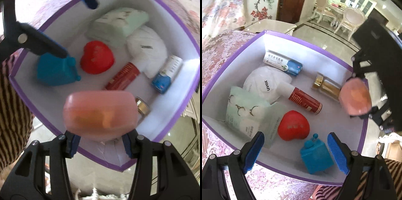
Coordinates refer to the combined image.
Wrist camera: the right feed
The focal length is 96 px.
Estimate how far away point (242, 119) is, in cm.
18.6
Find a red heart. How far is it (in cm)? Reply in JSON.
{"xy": [294, 125], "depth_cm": 19.7}
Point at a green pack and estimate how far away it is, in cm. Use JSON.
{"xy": [244, 112], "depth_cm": 18.3}
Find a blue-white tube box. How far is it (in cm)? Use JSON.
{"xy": [283, 62], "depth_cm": 26.0}
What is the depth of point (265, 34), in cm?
19.9
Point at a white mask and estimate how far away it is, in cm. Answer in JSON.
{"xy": [265, 84], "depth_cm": 22.7}
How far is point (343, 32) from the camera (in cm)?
187.9
